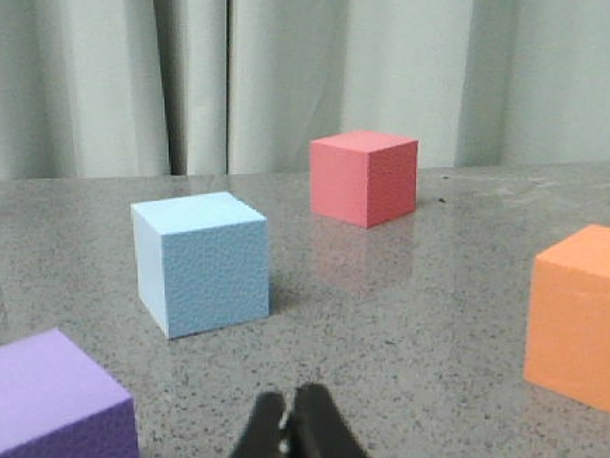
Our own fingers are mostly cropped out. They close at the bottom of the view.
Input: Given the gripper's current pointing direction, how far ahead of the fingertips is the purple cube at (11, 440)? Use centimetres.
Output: 6.4 cm
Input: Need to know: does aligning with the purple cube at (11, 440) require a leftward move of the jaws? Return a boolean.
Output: True
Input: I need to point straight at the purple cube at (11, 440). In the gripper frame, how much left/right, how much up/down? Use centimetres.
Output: Left 8.0 cm and down 4.6 cm
